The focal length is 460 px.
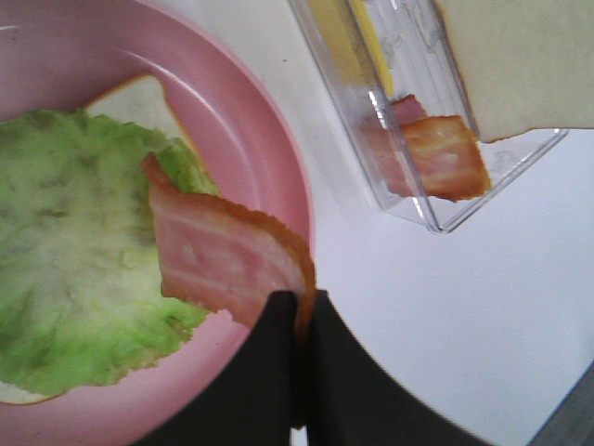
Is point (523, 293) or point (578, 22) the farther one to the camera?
point (523, 293)

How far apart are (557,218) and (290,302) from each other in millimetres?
358

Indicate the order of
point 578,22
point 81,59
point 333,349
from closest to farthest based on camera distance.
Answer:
point 333,349
point 81,59
point 578,22

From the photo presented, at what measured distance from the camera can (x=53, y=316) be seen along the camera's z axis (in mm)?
183

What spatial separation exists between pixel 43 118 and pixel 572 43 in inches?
10.39

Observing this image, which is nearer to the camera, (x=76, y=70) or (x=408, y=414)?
(x=408, y=414)

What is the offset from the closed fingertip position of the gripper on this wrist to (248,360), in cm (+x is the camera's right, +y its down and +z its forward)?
(-0.8, -0.3, -3.7)

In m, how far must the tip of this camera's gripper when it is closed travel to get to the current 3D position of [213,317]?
0.12

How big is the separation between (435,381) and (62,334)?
0.841 ft

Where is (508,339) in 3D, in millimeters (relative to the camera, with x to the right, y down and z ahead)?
(170, 109, 370)

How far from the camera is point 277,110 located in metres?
0.22

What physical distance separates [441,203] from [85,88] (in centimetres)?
18.5

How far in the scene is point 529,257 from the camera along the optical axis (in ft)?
1.23

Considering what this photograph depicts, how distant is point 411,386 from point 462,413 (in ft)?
0.21

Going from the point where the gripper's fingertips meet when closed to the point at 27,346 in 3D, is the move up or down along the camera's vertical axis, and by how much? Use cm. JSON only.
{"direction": "down", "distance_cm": 2.4}

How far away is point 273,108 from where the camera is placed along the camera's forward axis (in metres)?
0.22

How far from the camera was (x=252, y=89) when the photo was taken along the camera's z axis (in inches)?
8.38

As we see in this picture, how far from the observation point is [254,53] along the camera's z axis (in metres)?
0.24

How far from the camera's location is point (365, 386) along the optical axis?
75 mm

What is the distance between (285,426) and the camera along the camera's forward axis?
65 millimetres

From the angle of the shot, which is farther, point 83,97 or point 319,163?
point 319,163

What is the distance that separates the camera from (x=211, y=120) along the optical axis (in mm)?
224

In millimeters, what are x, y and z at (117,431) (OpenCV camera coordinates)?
(-83, 106, 215)

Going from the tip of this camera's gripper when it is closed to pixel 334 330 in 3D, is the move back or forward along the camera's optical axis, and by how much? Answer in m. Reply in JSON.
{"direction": "back", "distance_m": 0.026}

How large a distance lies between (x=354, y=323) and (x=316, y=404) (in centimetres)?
21.7

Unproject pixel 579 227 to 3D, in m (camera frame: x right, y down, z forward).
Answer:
(0.249, 0.021, 0.405)

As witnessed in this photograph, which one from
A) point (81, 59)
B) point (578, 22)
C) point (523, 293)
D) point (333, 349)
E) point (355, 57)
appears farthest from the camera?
point (523, 293)
